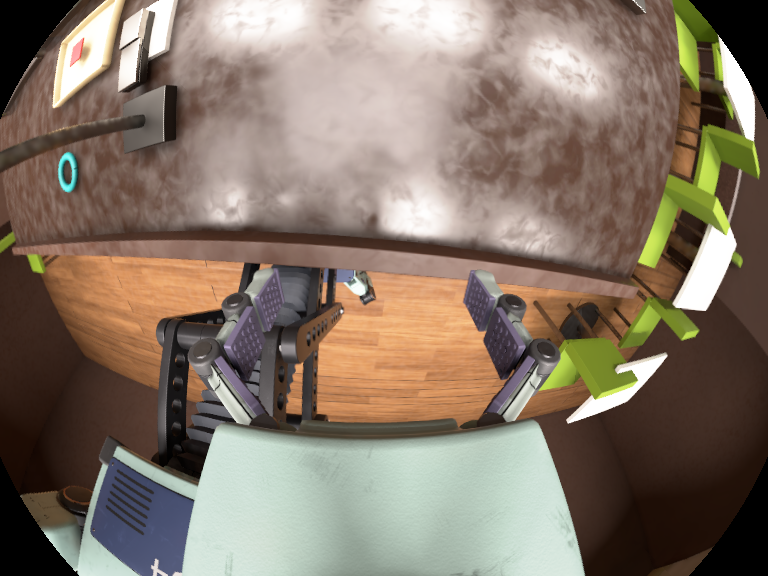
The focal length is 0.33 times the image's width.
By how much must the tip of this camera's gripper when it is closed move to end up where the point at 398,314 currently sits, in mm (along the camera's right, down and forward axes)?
(92, 161, 1371)

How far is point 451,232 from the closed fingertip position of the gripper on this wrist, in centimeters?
25.7

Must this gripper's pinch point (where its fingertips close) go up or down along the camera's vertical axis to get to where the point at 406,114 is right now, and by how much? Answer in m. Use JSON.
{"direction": "up", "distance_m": 0.217}

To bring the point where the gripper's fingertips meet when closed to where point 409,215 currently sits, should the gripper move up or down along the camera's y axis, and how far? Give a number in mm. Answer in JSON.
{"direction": "up", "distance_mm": 100}

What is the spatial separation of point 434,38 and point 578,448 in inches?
156.83

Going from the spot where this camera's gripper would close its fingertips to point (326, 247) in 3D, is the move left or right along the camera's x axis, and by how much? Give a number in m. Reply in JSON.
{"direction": "left", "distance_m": 0.070}

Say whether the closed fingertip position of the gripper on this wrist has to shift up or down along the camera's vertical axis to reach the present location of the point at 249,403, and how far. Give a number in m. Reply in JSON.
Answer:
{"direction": "down", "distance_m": 0.037}

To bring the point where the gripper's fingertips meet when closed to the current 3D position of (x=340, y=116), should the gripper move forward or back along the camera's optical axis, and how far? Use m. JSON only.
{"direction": "forward", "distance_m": 0.124}

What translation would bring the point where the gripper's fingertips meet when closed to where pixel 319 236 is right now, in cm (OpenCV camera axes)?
(-8.6, -7.1, 20.5)

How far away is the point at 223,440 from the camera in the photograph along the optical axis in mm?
40

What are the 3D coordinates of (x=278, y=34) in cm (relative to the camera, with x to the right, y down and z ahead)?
(-13.6, -32.6, 18.6)

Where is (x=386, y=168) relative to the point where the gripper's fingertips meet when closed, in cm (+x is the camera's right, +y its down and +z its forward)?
(0.9, -15.5, 16.6)

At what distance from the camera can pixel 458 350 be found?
1726 mm

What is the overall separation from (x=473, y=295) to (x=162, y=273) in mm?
1937

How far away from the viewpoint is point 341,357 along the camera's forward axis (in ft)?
5.624

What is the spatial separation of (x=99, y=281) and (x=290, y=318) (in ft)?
8.306

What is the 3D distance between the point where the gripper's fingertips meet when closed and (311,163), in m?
0.243

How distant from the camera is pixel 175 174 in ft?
0.903

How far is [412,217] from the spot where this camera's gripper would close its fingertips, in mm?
233

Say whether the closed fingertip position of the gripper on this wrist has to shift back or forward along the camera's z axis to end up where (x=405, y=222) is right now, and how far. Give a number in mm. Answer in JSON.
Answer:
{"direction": "forward", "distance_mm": 210}
